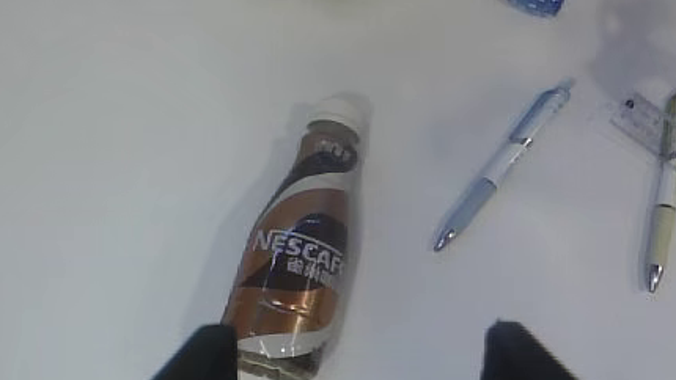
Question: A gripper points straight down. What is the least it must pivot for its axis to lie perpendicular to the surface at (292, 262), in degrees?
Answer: around 4 deg

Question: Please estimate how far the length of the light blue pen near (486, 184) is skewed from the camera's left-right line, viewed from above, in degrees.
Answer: around 51 deg

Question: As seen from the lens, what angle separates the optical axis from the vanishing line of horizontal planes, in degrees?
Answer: around 72 deg

